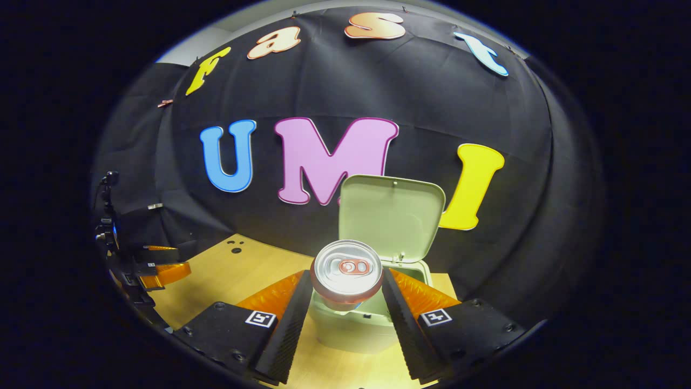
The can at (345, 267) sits 11.5 cm from the camera.
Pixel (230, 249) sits 67.1 cm from the camera.
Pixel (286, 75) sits 36.7 cm from the camera.
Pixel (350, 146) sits 42.4 cm from the camera.
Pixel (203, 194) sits 62.7 cm from the camera.
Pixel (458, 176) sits 39.1 cm from the camera.
